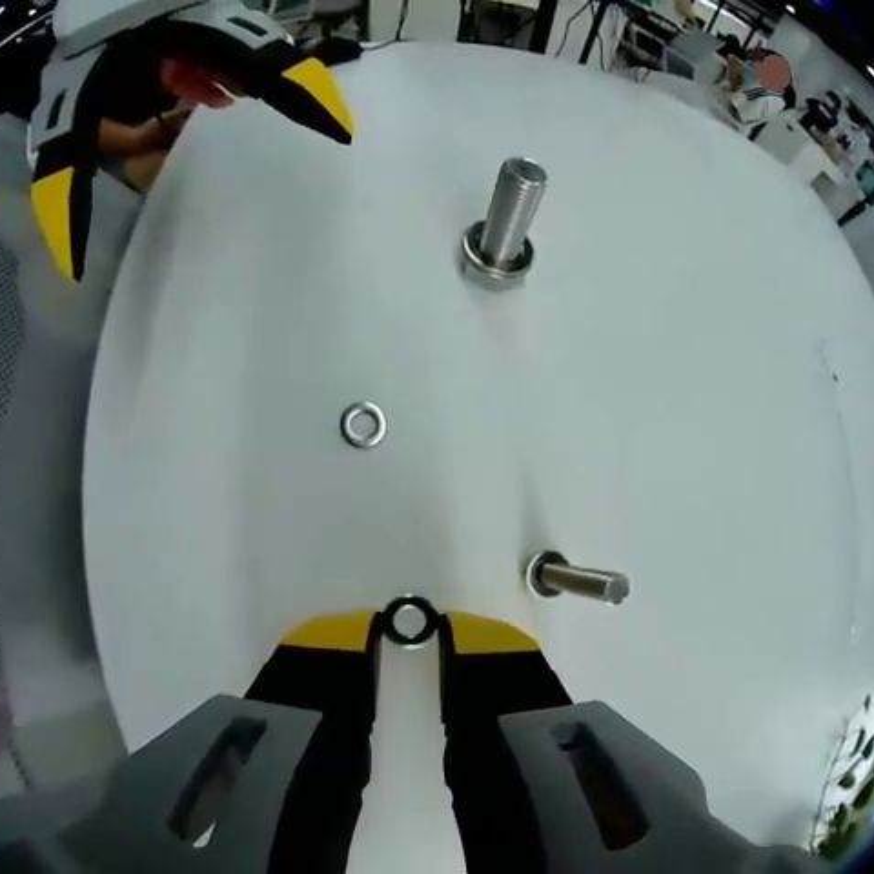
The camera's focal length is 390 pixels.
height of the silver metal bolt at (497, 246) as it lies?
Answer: 6.7 cm.
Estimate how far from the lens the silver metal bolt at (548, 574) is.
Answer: 13.5 cm.
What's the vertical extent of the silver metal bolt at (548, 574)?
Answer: 6.2 cm.
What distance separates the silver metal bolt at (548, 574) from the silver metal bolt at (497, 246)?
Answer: 14.1 cm.
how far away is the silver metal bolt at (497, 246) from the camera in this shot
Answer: 15.4 cm.
